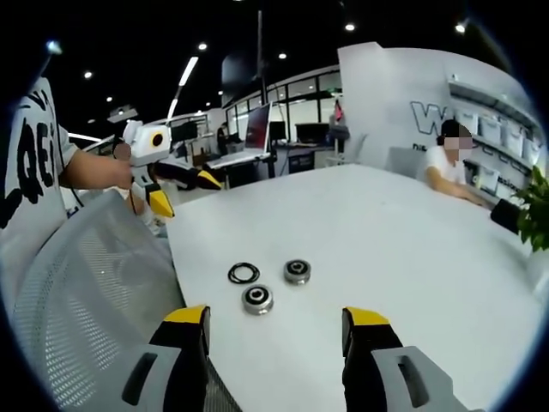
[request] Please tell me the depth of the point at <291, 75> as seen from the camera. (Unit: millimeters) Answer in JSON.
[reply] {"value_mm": 2644}
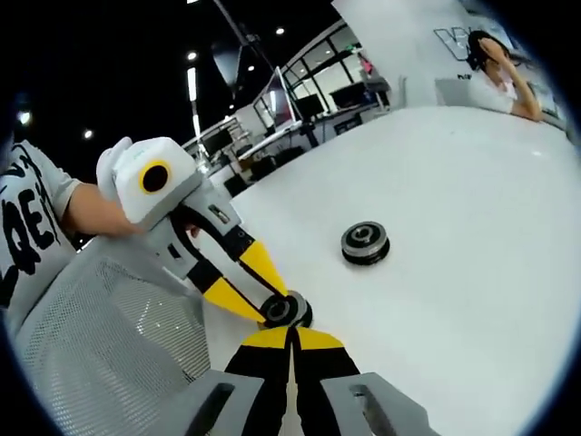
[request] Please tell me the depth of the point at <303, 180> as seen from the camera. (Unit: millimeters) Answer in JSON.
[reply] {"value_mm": 400}
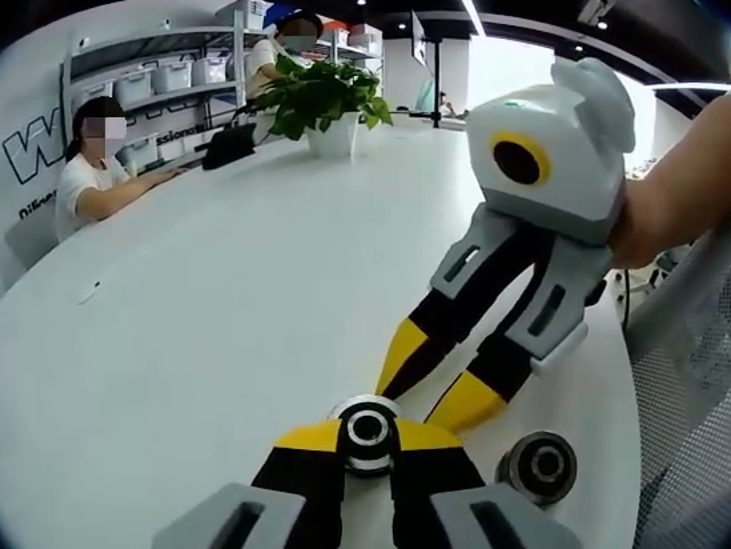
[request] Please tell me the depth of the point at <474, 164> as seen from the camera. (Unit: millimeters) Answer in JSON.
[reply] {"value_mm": 123}
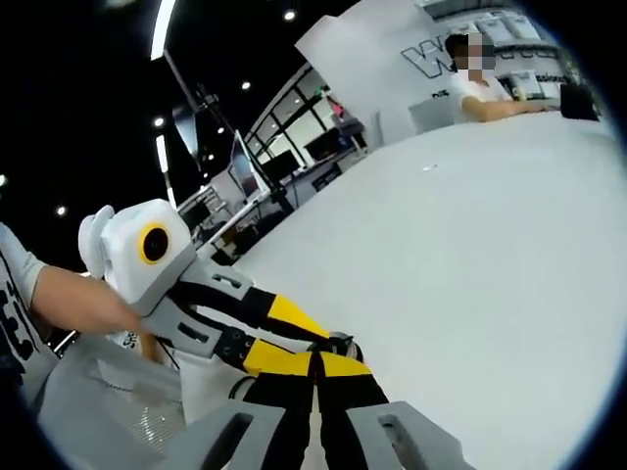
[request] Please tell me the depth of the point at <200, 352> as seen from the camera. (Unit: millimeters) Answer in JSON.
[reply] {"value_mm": 106}
